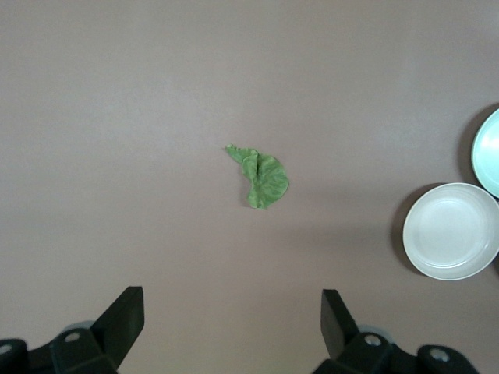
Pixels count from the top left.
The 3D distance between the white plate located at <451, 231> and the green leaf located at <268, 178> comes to 38.8 cm.
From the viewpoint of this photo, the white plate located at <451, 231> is 60.9 cm away.
